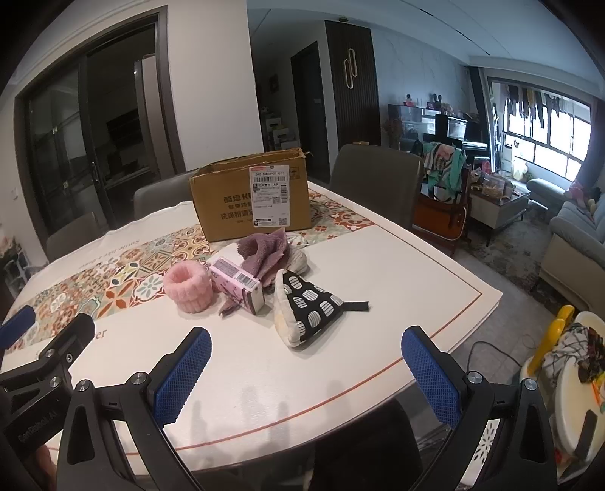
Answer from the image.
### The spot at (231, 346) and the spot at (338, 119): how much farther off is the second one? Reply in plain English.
The spot at (338, 119) is 6.9 feet farther back.

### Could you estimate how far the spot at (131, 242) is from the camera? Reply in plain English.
I'd say 1.8 feet.

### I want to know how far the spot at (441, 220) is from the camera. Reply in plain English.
It's about 4.5 feet away.

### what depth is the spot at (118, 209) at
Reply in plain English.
I'd estimate 8.6 feet.

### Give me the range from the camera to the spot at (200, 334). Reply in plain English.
Roughly 0.3 feet.

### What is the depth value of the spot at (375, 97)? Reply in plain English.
Approximately 7.6 feet.

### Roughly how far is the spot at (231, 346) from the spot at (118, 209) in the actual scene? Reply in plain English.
Best guess: 12.2 feet.

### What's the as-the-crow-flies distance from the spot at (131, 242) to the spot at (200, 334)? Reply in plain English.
Close to 2.2 feet.

